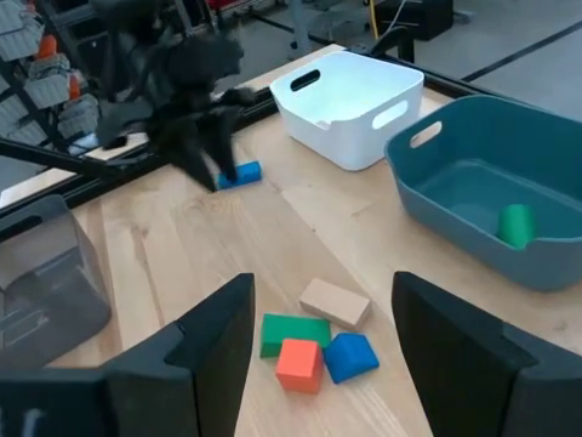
Query: As seen in the picture, which way should the gripper move horizontally to make room between itself and the blue block at pixel (348, 356)?
Result: left
Query: Would the green block at pixel (284, 327) be to the left of the fingers in this picture? Return a boolean.
Result: true
Query: Straight-line distance from the fingertips of the gripper to the red-orange cube at pixel (300, 362): greater than 40 cm? Return a boolean.
Result: false
